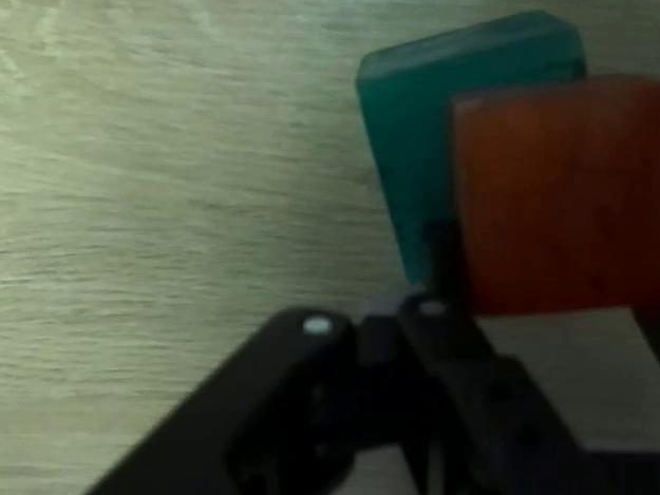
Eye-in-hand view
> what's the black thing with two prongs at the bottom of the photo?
a gripper
> For the green cube at (x=403, y=127) and the orange cube at (x=572, y=195), whose distance to the camera is larger?
The green cube
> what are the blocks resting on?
the blocks are on a pale surface with a wood-like grain.
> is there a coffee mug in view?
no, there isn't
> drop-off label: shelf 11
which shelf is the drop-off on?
shelf 11
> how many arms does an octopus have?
eight
